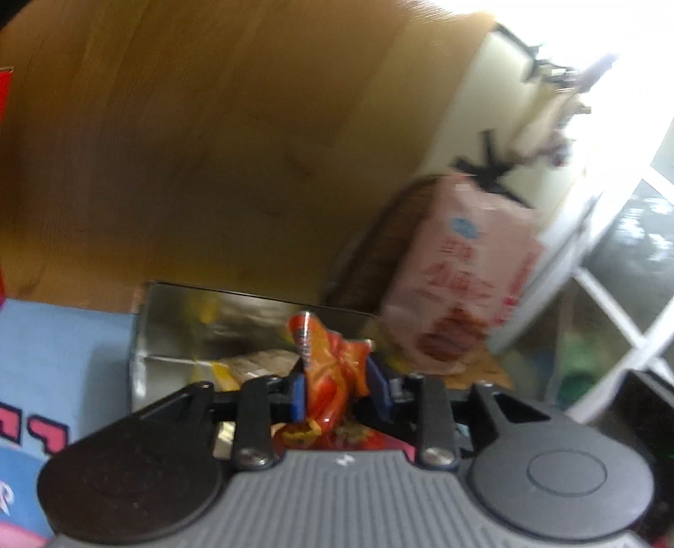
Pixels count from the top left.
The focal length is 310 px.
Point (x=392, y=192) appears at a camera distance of 29.8 cm.
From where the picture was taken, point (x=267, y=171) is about 23.5 cm away.
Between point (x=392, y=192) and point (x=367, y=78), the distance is 12.0 cm.
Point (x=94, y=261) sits 21.4 cm from the camera.
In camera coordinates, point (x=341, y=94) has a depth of 20.7 cm.
